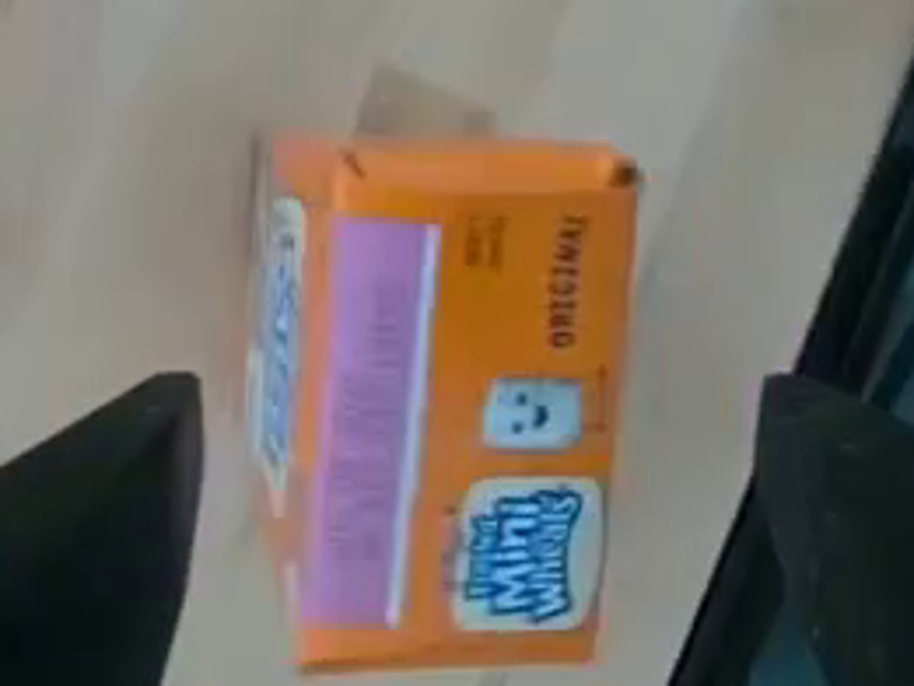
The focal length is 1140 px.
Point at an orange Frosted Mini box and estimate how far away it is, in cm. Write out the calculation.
Position in the image: (442, 274)
Endpoints: (422, 662), (449, 141)
Apparent size = sqrt((449 - 422)^2 + (662 - 141)^2) = 522 px
True size: about 7.1 cm
Distance = focal length * true size / apparent size = 1140 * 7.1 / 522 = 15.5 cm
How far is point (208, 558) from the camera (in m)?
0.272
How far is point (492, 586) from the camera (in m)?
0.155
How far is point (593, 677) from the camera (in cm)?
29.8
